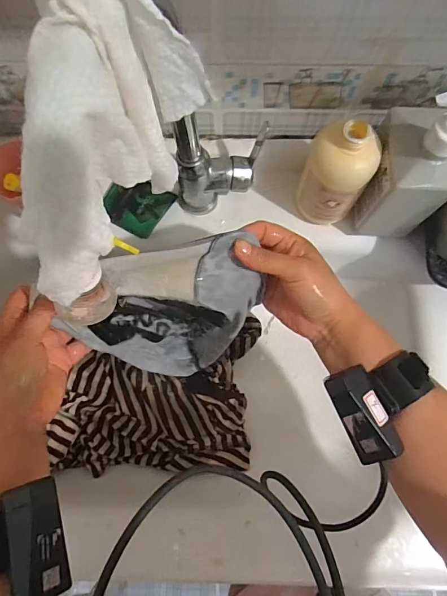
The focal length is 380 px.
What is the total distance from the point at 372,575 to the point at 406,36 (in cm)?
51.9

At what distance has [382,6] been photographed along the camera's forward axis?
0.31 metres

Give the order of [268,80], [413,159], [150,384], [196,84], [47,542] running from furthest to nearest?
[150,384] → [268,80] → [413,159] → [47,542] → [196,84]

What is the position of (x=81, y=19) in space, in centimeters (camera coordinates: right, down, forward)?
(-5.9, -11.5, 15.9)

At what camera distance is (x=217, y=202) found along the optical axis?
496 millimetres

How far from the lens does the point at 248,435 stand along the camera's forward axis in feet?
1.84

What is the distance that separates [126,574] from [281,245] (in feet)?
1.21

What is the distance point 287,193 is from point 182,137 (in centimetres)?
18.2

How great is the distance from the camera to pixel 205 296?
13.95 inches

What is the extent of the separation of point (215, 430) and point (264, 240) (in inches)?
11.00

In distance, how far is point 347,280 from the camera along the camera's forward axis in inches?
20.97

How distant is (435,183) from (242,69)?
21.5cm

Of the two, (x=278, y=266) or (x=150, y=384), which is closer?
(x=278, y=266)

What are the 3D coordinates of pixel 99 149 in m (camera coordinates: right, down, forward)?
(-0.066, -0.079, 0.204)

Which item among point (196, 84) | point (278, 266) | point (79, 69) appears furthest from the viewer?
point (278, 266)

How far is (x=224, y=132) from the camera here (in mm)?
471

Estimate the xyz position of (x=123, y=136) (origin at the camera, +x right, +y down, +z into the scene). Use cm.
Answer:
(-5.1, -8.3, 19.7)

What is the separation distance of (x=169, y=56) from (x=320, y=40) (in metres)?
0.22

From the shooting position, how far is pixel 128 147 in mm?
204

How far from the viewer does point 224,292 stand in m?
0.35

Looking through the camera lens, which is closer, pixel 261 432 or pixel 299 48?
pixel 299 48

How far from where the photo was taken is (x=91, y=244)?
206 millimetres

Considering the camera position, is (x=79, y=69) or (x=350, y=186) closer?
(x=79, y=69)
